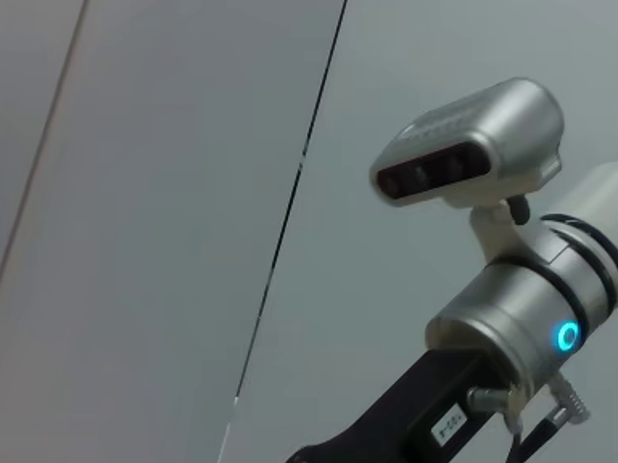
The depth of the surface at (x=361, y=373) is 93.8 cm.
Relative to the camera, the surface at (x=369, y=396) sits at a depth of 93.4 cm.
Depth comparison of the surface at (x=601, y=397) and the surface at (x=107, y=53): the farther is the surface at (x=601, y=397).
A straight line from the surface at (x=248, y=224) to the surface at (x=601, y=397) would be 37.0 cm long.
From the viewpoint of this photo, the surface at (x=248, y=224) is 88.5 cm away.
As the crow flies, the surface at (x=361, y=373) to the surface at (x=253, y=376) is 10.4 cm.
